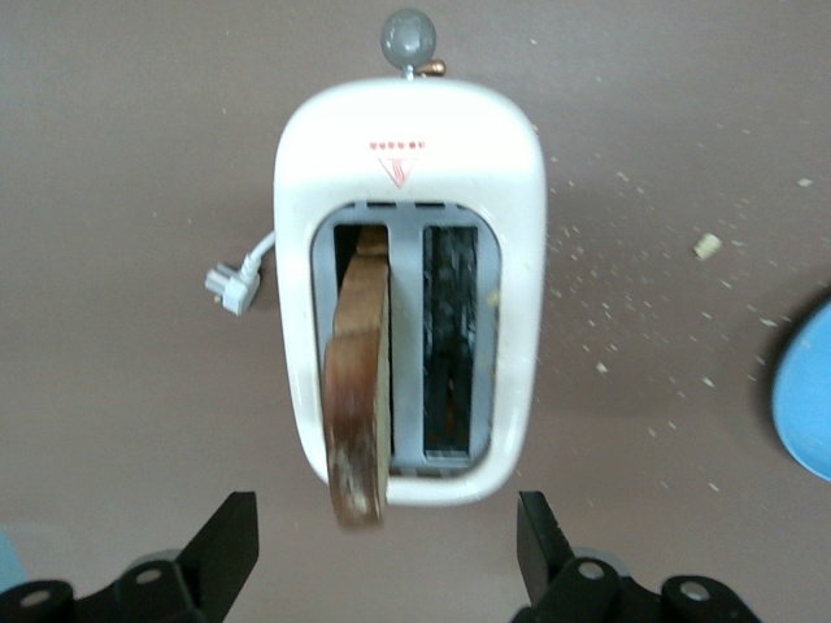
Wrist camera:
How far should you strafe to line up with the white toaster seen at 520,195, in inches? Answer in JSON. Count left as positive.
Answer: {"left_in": -2.1}
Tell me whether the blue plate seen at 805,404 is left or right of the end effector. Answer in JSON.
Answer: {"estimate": "right"}
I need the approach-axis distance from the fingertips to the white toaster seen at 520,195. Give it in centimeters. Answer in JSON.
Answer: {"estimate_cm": 6.5}
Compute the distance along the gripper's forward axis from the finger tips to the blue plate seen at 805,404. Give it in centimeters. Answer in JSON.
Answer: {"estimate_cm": 24.2}
